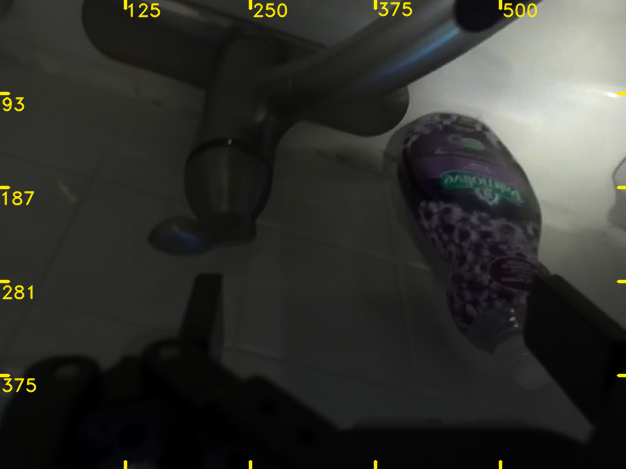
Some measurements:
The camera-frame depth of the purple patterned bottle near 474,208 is 38.1 cm.
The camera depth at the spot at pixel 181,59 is 43.0 cm.
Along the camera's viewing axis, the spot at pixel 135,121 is 43.7 cm out.
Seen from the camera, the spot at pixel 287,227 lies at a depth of 41.2 cm.
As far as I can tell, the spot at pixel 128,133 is 42.5 cm from the camera.
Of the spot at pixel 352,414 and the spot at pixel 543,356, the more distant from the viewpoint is the spot at pixel 352,414.
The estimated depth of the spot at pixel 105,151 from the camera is 40.1 cm.
